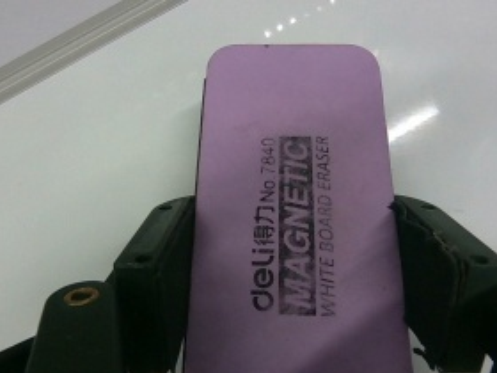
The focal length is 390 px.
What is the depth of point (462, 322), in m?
0.068
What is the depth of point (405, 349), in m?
0.079
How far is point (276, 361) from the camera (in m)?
0.078
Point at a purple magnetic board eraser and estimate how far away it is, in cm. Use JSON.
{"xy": [299, 361], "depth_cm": 7.8}
